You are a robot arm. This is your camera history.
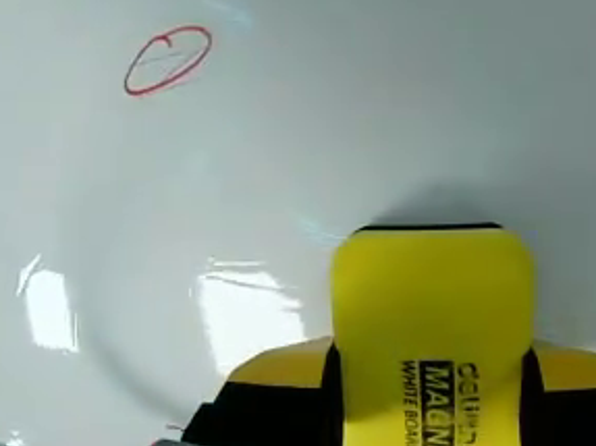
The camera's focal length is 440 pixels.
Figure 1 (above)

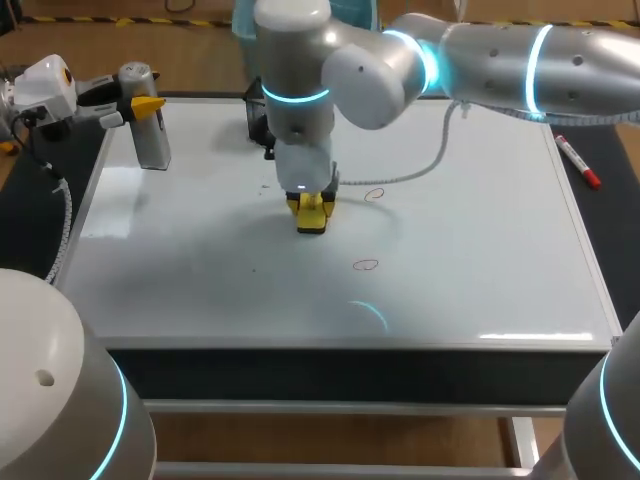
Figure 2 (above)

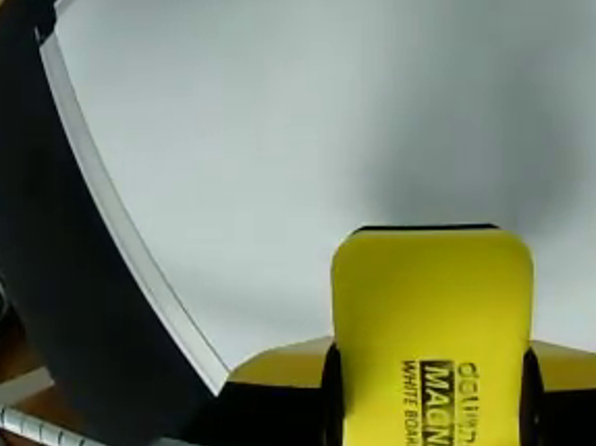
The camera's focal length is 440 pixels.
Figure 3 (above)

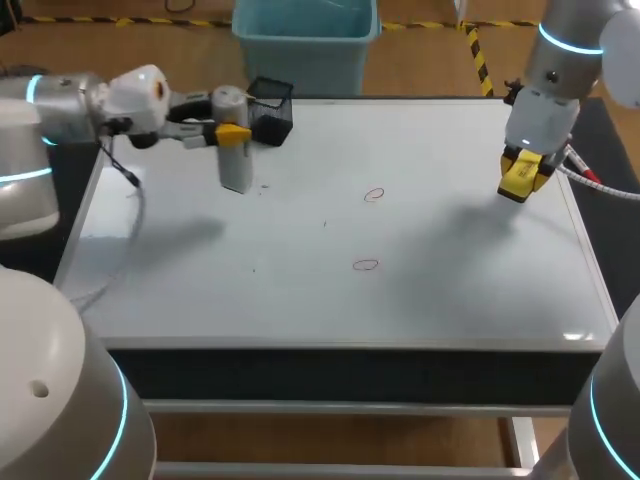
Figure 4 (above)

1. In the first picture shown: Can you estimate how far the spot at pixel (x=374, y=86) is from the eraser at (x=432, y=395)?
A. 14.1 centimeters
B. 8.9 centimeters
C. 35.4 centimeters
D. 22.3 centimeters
B
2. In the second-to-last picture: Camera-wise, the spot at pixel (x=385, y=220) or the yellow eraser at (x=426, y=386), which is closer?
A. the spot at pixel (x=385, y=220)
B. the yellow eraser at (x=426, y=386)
B
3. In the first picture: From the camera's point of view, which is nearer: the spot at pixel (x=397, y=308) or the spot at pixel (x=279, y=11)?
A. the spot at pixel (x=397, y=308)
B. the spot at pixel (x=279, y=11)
A
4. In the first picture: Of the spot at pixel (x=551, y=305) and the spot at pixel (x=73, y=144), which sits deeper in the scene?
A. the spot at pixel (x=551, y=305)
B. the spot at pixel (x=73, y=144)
B
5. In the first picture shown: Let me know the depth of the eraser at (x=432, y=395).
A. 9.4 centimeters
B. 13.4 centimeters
A
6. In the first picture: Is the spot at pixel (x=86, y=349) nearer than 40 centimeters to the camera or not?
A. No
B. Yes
B
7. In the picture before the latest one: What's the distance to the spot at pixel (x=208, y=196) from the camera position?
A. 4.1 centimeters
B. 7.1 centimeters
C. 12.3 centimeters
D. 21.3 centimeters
D
